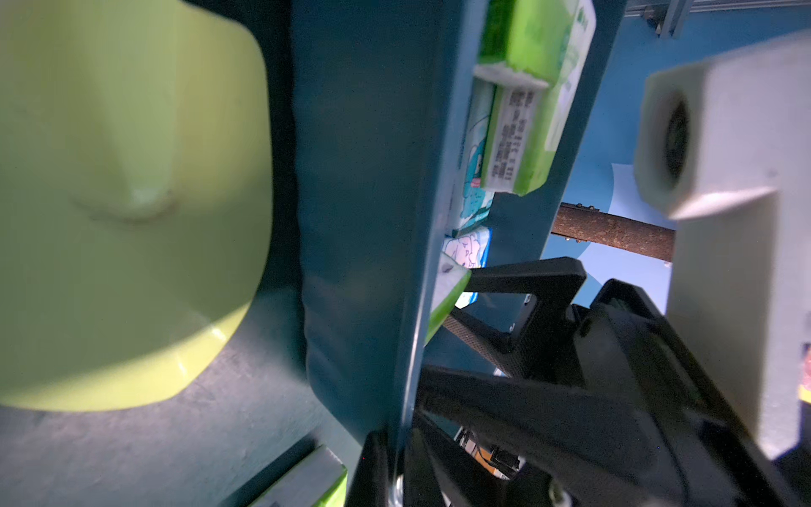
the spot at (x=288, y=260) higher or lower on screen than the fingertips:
higher
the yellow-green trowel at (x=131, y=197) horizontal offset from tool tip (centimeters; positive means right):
-5.7
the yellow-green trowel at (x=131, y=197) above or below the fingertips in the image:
above
